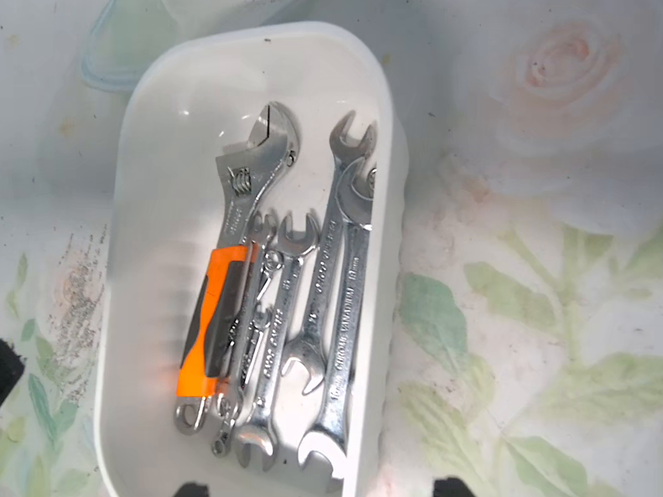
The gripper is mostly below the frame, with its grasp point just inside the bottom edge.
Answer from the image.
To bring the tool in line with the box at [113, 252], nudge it left.
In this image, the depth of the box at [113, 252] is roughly 0.256 m.
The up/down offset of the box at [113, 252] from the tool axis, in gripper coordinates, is 0.030 m down.
